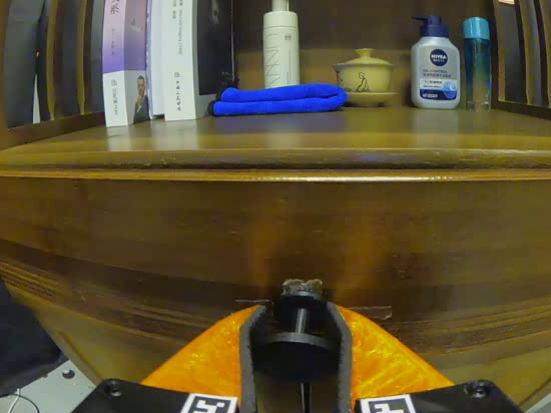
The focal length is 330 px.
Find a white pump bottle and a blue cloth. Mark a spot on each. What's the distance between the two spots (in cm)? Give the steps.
White pump bottle: at (281, 44), depth ≈ 35.4 cm
Blue cloth: at (312, 89), depth ≈ 32.8 cm
Offset across the image ≈ 8.3 cm
Depth offset = 35.4 - 32.8 = 2.6 cm
Distance = √(offset across the image² + depth offset²) = √(8.3² + 2.6²) = 8.7 cm
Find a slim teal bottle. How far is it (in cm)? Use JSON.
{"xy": [477, 61], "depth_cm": 35.0}
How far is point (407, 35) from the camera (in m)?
0.426
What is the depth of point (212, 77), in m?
0.351
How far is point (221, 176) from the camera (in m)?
0.144
